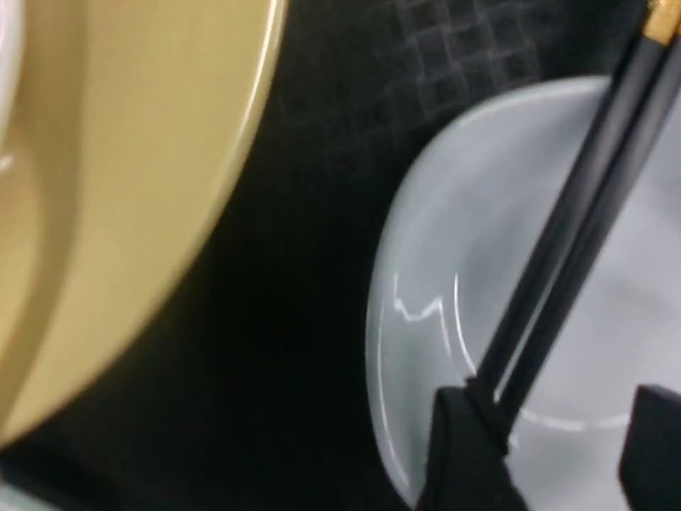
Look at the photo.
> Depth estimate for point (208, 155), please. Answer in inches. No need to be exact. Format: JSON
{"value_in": 5}
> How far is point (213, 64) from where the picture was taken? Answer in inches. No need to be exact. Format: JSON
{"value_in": 5}
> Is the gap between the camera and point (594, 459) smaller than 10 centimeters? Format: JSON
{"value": false}
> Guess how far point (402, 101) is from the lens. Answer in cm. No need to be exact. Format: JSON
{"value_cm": 20}
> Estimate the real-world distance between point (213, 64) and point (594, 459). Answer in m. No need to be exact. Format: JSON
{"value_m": 0.16}
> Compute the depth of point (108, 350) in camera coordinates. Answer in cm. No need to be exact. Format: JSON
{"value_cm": 12}
